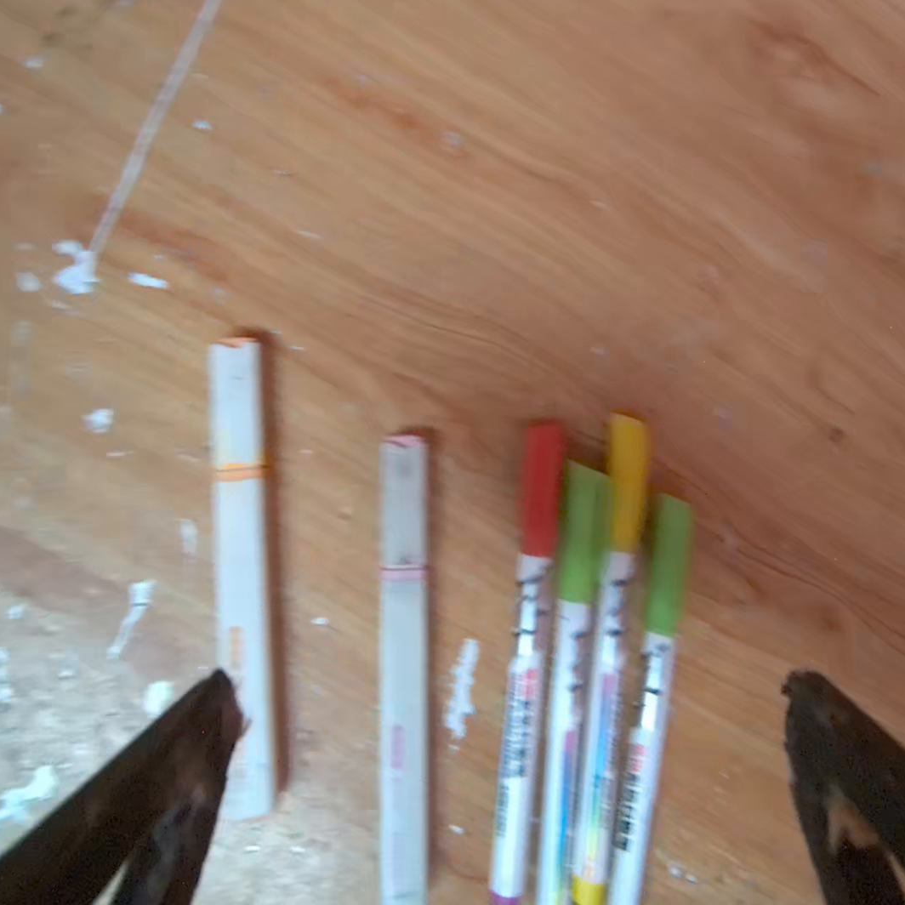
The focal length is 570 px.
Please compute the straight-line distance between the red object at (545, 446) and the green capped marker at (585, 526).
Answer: Roughly 27 millimeters.
